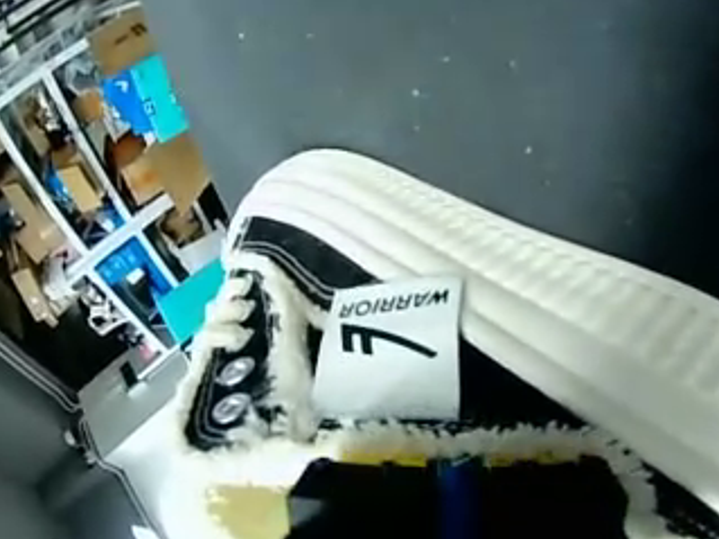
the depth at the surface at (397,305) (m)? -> 0.116
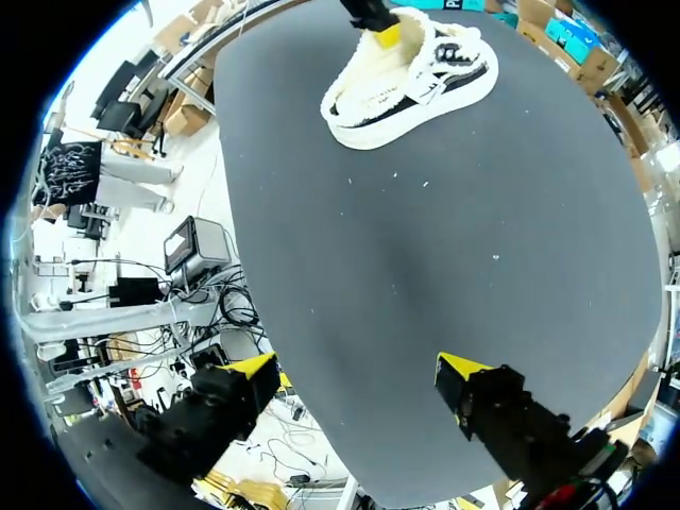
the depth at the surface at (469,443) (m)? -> 0.177
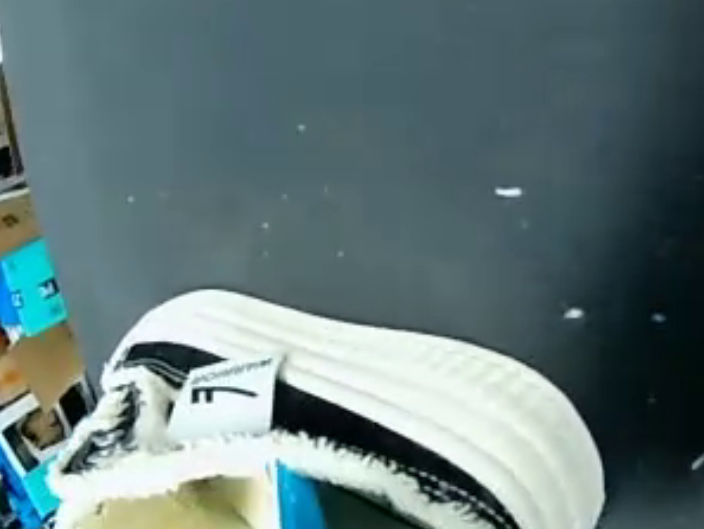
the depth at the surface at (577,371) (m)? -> 0.111
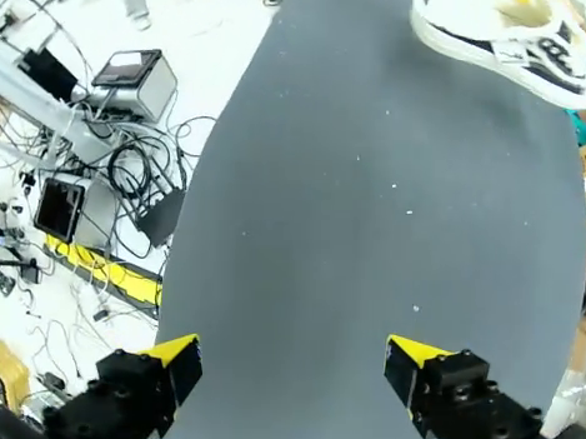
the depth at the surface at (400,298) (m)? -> 0.238
